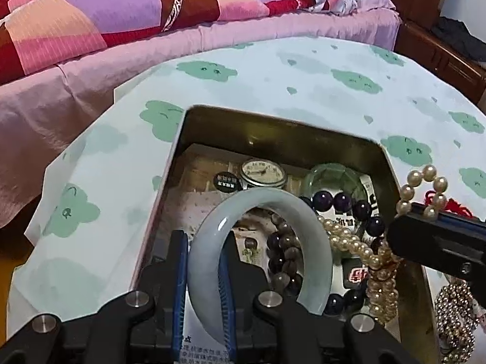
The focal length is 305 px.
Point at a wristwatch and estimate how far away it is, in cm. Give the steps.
Position in the image: (263, 173)
Edges: (240, 173), (286, 173)
Size in pixels = 286 - 240 = 46 px
True size ≈ 3.2 cm
Distance from the camera = focal length × true size / size in pixels = 305 × 3.2 / 46 = 21.2 cm
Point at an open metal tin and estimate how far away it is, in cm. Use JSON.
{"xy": [274, 129], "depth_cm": 20.9}
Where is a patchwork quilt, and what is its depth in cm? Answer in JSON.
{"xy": [146, 2], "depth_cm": 69.7}
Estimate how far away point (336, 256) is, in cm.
17.7
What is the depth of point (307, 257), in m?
0.12
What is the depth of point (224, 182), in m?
0.21
